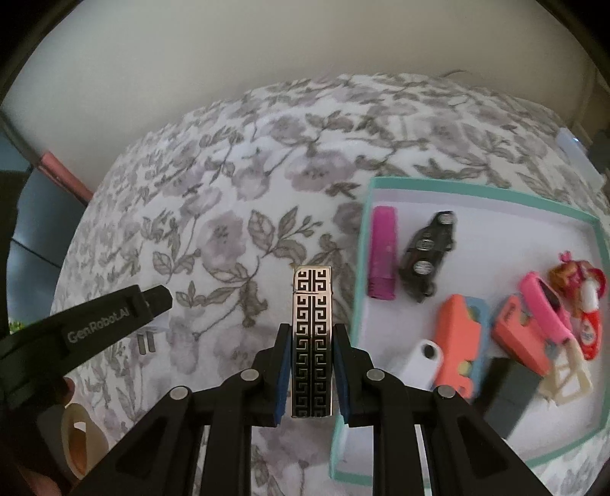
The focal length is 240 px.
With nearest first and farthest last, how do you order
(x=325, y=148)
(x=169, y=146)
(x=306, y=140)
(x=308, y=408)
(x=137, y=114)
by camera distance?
1. (x=308, y=408)
2. (x=325, y=148)
3. (x=306, y=140)
4. (x=169, y=146)
5. (x=137, y=114)

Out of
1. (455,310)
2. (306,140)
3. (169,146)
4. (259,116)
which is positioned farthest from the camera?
(169,146)

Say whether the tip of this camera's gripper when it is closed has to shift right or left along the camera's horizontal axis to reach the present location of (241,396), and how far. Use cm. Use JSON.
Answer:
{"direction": "left", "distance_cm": 2.2}

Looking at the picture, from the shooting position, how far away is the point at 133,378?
208 millimetres

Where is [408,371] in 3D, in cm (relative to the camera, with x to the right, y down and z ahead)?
(5.5, 5.6, 11.3)

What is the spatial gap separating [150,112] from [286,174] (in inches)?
24.64

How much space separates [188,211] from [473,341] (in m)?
0.338

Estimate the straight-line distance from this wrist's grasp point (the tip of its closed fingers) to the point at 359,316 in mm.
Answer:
43

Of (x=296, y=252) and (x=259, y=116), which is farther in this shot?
(x=259, y=116)

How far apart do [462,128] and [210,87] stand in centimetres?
55.1

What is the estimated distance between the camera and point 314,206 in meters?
0.226

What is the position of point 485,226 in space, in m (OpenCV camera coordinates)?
(0.162, -0.039, 0.169)

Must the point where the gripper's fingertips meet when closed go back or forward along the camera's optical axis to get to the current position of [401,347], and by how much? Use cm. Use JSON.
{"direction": "forward", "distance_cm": 2.8}

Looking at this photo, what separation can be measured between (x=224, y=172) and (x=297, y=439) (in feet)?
1.055

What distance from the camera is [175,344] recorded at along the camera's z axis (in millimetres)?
210

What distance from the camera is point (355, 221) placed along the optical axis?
0.209 meters

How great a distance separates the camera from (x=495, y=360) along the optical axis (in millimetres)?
122

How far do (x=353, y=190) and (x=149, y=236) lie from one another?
0.960ft

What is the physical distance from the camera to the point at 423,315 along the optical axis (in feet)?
0.528

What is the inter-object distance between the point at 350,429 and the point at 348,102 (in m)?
0.397

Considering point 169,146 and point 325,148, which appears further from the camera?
point 169,146

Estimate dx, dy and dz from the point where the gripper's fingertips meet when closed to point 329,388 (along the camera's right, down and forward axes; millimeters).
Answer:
(9, 19, -30)

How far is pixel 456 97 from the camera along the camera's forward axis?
0.245 metres

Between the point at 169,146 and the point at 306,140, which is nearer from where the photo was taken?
the point at 306,140

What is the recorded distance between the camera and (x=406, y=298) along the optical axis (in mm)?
169

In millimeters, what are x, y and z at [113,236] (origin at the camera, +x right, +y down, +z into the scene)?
(-382, -63, 337)

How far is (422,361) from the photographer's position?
4.51 inches
